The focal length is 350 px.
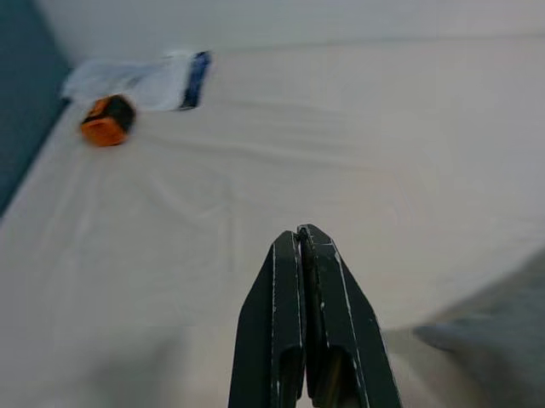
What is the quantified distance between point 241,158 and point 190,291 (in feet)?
0.787

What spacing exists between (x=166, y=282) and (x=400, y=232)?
311mm

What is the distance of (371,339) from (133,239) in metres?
0.495

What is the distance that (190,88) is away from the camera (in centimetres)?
72.3

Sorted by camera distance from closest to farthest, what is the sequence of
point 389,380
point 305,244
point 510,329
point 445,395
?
point 389,380, point 305,244, point 510,329, point 445,395

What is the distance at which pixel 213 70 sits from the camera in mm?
772

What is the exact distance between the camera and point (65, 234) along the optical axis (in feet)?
1.729

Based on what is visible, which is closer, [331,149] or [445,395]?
[445,395]

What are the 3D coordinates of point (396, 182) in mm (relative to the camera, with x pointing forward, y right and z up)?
(505, 177, 31)

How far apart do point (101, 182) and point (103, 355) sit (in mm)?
304

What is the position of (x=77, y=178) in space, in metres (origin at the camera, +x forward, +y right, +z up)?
(0.603, -0.346, 0.043)

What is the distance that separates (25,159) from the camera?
24.76 inches

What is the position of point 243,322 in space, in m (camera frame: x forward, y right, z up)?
(0.073, -0.007, -0.025)

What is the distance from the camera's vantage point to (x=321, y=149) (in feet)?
1.868

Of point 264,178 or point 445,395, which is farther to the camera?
point 264,178

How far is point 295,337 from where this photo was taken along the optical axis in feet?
0.221

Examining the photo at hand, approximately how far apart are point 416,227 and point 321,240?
1.304 feet

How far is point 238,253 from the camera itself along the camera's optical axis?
0.463m

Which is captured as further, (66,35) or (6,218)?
(66,35)

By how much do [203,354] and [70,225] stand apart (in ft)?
1.023

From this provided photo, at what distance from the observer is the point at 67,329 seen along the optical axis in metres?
0.428

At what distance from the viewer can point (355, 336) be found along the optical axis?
2.68 inches

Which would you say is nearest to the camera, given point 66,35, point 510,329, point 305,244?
point 305,244
